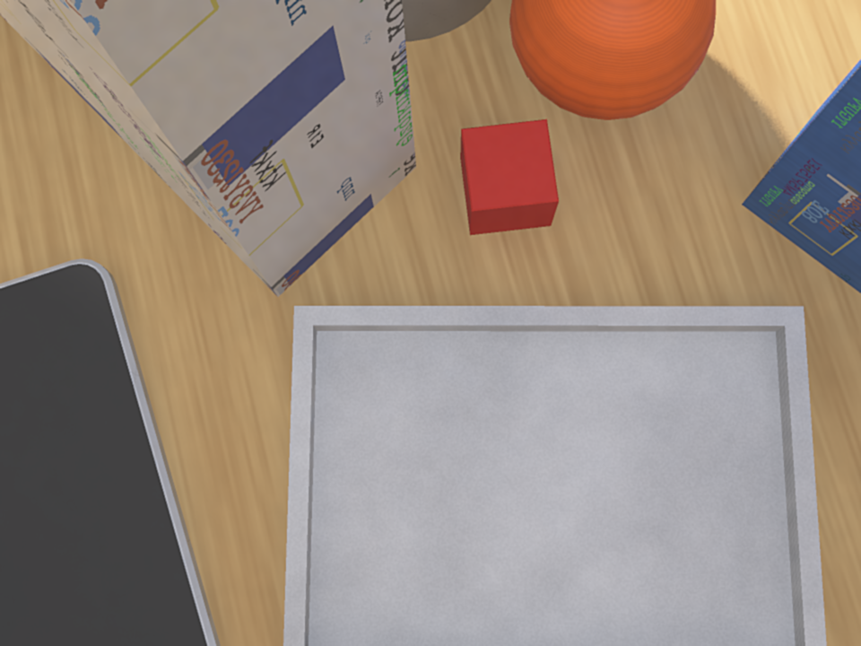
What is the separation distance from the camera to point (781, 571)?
1.005 ft

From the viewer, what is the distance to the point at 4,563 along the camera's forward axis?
30.6 cm

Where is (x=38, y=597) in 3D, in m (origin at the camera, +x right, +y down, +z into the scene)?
(-0.112, 0.079, 0.303)

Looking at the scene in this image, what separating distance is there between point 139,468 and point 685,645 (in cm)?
16.6

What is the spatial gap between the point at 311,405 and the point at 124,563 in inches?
2.75

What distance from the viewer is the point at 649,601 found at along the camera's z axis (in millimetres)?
305

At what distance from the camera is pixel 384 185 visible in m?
0.32

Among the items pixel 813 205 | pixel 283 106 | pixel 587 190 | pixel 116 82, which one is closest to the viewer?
pixel 116 82

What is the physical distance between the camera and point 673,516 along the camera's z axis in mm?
310

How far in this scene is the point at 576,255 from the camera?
0.33 m

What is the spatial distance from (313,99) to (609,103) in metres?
0.10

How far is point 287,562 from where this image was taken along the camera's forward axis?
0.30 m

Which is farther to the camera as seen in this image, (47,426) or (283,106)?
(47,426)

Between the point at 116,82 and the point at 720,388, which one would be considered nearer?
the point at 116,82

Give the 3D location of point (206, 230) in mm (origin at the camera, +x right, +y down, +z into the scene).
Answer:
(-70, -29, 333)

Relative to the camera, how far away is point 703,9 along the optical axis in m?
0.30

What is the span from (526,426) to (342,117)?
112 mm
